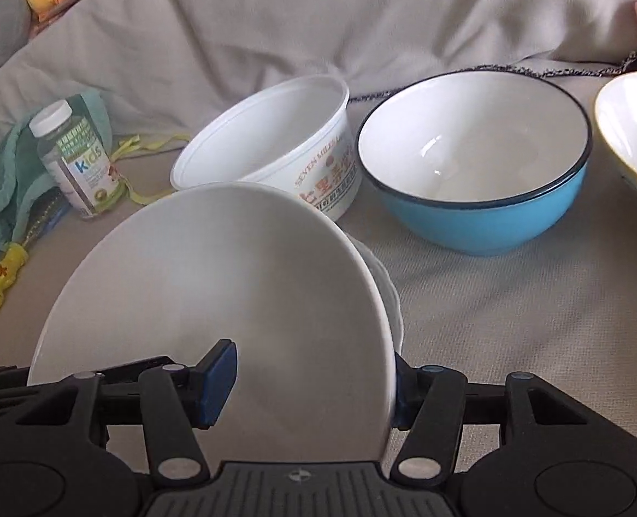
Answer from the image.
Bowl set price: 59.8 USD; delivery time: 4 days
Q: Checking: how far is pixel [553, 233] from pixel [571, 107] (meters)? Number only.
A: 0.079
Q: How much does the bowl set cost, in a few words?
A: 59.8 USD
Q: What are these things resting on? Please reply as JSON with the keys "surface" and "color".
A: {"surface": "fabric, like a couch or covered cushion", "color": "beige-grey"}
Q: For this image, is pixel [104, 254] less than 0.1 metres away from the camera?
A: no
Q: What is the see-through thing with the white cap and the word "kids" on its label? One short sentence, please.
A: It is a small plastic bottle, which looks like one for children's vitamins or supplements.
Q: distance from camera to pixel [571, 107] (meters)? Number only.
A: 0.195
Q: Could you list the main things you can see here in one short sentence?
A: There are several bowls, a white tub with printing on it, a bottle with a white cap, some teal fabric and a black gripper.
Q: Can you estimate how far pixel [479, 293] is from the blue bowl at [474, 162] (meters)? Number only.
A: 0.093
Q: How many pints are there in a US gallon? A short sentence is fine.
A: There are 8 pints in a US gallon.
